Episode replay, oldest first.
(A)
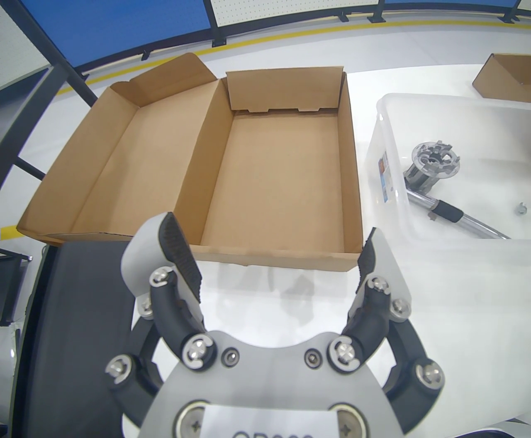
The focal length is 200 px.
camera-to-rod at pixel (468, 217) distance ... 9.5 inches
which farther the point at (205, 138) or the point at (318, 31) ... The point at (318, 31)
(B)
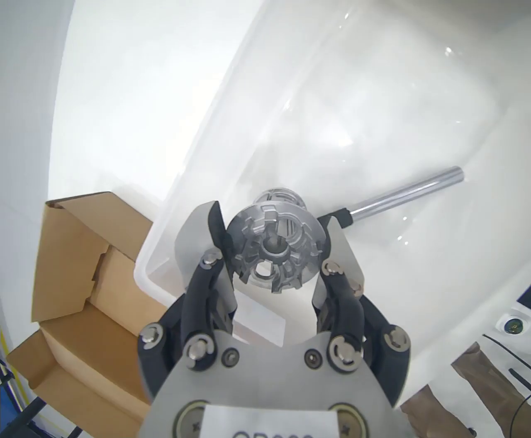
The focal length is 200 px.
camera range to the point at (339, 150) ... 7.3 inches
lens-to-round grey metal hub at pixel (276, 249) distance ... 4.7 inches
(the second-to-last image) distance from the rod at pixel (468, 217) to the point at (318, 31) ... 77.1 inches
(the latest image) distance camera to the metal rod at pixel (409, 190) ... 7.1 inches
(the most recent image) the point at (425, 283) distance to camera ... 8.3 inches
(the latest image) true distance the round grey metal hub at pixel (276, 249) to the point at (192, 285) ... 2.1 inches
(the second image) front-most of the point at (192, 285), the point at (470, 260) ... The point at (192, 285)
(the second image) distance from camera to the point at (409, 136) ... 6.8 inches
